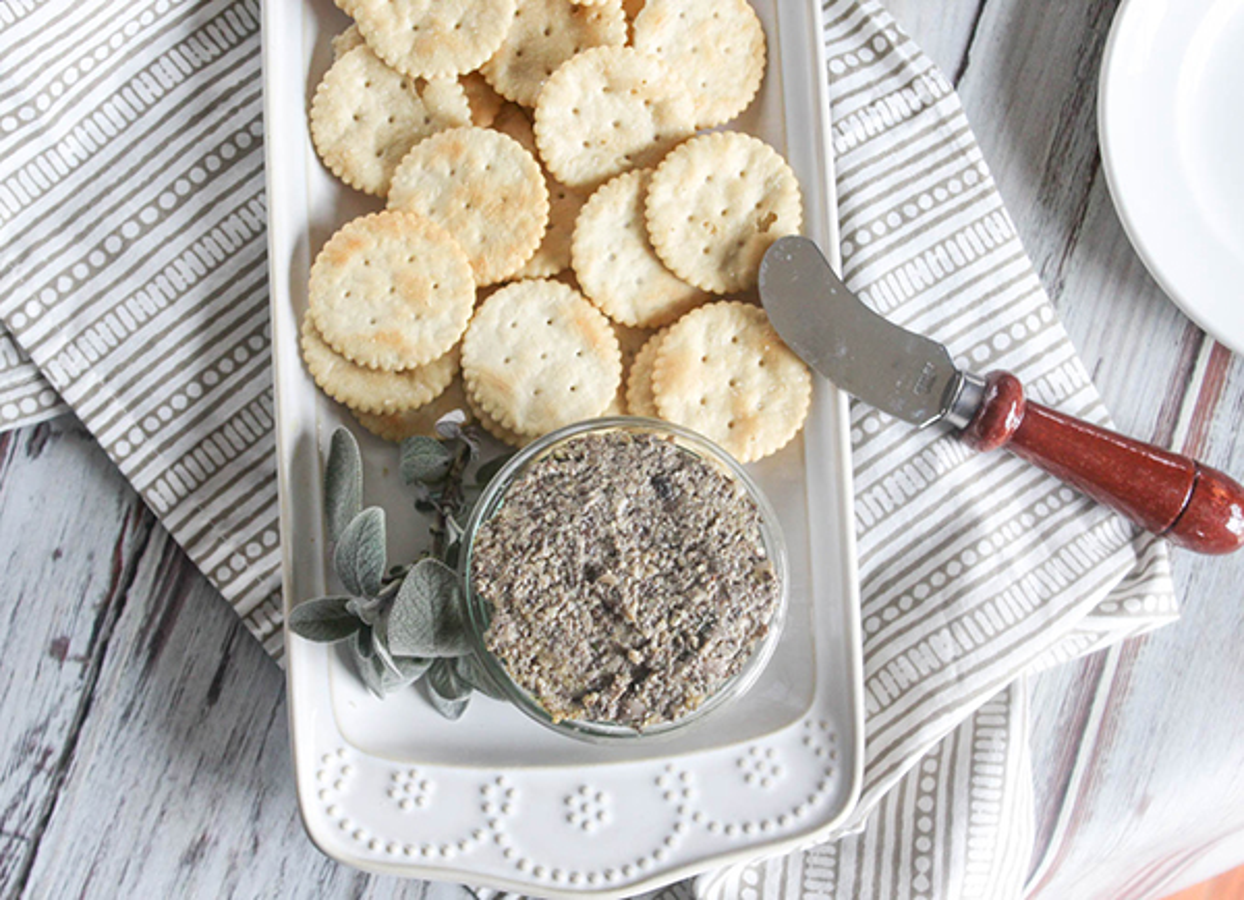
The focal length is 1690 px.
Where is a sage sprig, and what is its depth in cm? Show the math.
Location: (405, 594)
Endpoints: (399, 689), (409, 438)
Size in pixels = √((409 - 399)² + (689 - 438)²) = 251 px
Real size ≈ 6.9 cm
Distance = focal length · real size / size in pixels = 1690 · 6.9 / 251 = 46.5 cm
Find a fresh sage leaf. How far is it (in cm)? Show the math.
Location: (343, 484)
Endpoints: (334, 542), (345, 430)
Size in pixels = √((345 - 334)² + (542 - 430)²) = 113 px
Real size ≈ 3.1 cm
Distance = focal length · real size / size in pixels = 1690 · 3.1 / 113 = 46.4 cm
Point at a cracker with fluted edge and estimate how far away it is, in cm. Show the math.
Location: (390, 291)
Endpoints: (309, 289), (473, 293)
Size in pixels = √((473 - 309)² + (293 - 289)²) = 164 px
Real size ≈ 4.7 cm
Distance = focal length · real size / size in pixels = 1690 · 4.7 / 164 = 48.4 cm
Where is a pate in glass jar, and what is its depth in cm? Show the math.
Location: (623, 579)
Endpoints: (469, 616), (780, 542)
Size in pixels = √((780 - 469)² + (616 - 542)²) = 320 px
Real size ≈ 8.3 cm
Distance = focal length · real size / size in pixels = 1690 · 8.3 / 320 = 43.8 cm
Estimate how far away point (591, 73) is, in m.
0.494
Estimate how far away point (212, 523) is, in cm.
51.8
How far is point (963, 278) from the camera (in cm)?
53.4
